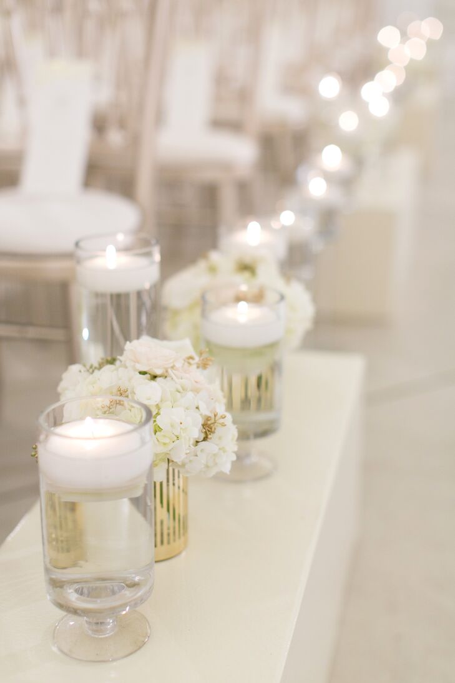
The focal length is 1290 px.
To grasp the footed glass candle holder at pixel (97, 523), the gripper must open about 8 cm.
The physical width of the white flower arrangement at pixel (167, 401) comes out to 14 cm.
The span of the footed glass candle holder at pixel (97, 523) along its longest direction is 20 cm.
